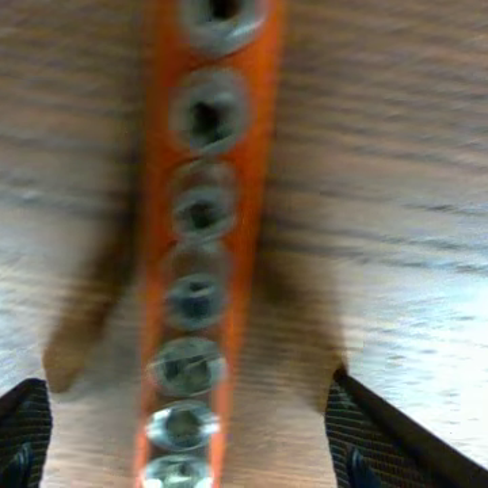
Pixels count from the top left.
Prompt: Tell me the horizontal and vertical moves to align the end effector with the orange socket rail at [198, 244]. Roughly is fine.
Response: 2 millimetres to the right and 44 millimetres up

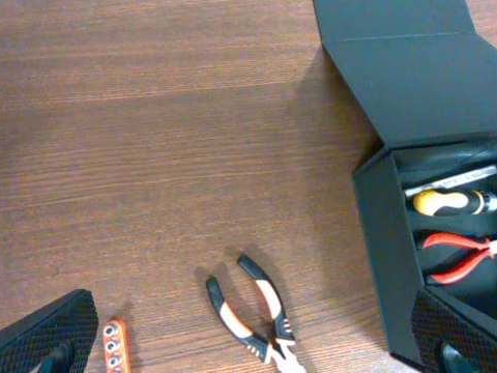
Prompt: Tell me the horizontal and vertical moves to align the end effector with the bit holder at [114, 350]. Roughly is fine.
Response: 123 millimetres to the left and 184 millimetres down

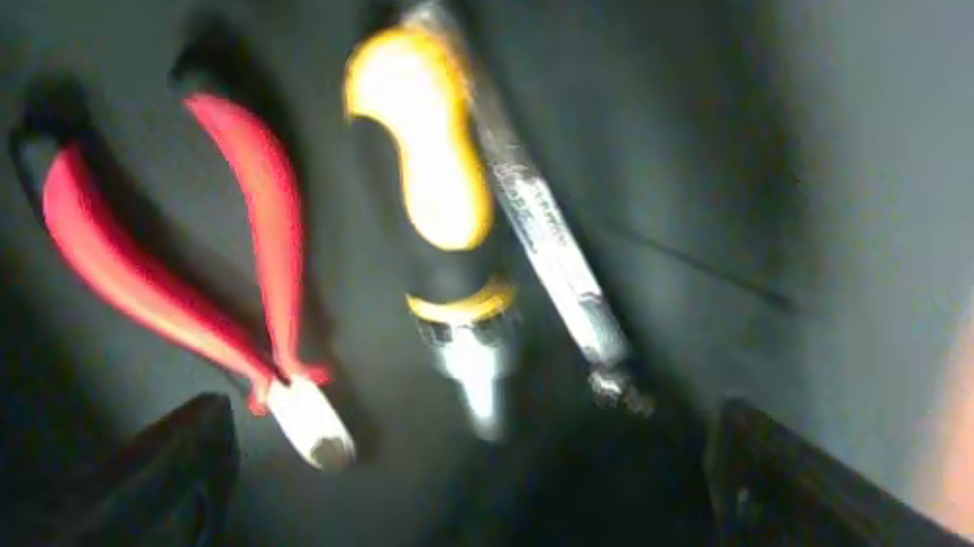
Prompt: Tell me the horizontal and vertical moves to align the end effector with the yellow-handled screwdriver at [429, 183]. Roughly is fine.
Response: 10 millimetres to the left and 16 millimetres up

